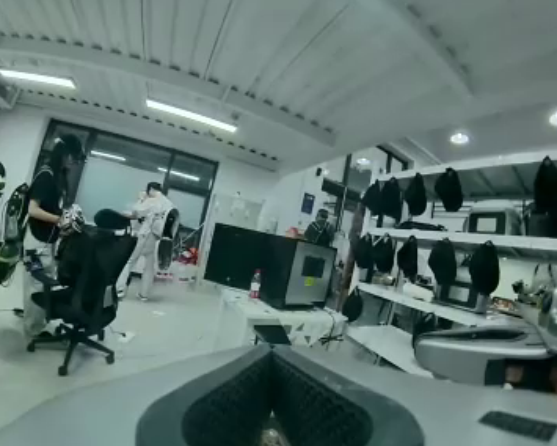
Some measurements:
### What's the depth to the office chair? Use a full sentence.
The office chair is at a depth of 1.18 metres.

